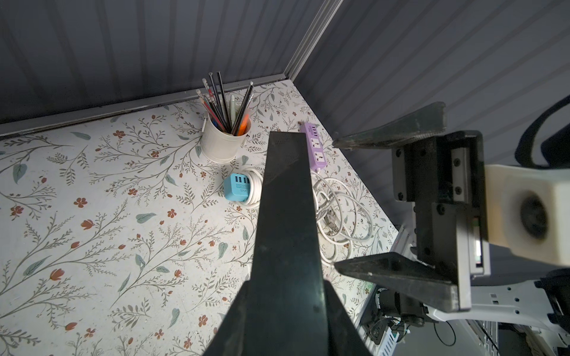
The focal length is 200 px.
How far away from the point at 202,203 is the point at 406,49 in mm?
666

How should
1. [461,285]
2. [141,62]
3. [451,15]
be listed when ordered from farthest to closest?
[451,15], [141,62], [461,285]

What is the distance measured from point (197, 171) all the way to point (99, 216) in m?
0.186

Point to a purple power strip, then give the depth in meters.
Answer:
(316, 148), 0.665 meters

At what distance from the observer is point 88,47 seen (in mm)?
342

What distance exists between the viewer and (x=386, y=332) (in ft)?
1.796

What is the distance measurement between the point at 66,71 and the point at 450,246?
58.6 cm

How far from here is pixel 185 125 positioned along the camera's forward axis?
1.634 feet

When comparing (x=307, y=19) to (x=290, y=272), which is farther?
(x=307, y=19)

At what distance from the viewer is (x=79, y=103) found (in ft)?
1.340

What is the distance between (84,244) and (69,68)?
0.287 metres

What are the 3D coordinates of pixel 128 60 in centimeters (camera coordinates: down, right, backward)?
(-22.1, -31.4, -40.0)

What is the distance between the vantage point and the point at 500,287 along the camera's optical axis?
1.180ft

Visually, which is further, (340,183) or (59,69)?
(340,183)

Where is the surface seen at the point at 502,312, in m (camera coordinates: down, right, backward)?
(0.227, 0.391, -0.358)

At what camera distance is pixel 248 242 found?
1.523 feet

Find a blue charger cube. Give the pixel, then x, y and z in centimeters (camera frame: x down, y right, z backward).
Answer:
(239,187), at (2.0, -9.9, -43.3)

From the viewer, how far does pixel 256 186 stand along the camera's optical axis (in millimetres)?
444

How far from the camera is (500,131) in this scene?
0.502 metres
